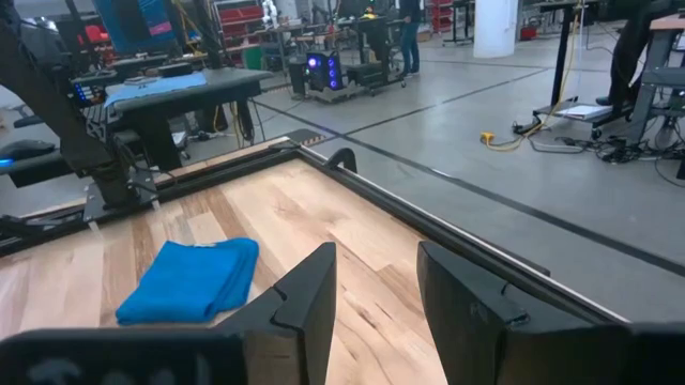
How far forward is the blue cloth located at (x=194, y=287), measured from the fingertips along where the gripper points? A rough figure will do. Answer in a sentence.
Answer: That'd be 26 cm.
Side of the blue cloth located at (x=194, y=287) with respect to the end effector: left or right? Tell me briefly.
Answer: From what I can see, left.
